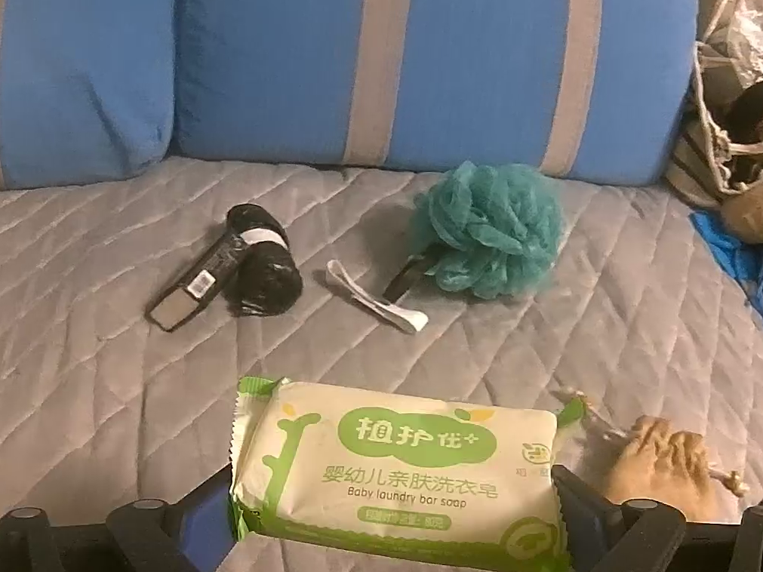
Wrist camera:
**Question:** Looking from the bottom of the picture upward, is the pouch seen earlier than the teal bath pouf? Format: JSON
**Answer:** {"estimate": "yes"}

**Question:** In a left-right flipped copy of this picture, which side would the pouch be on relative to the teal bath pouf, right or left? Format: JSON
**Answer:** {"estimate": "left"}

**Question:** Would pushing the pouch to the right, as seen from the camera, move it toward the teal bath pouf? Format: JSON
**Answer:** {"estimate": "no"}

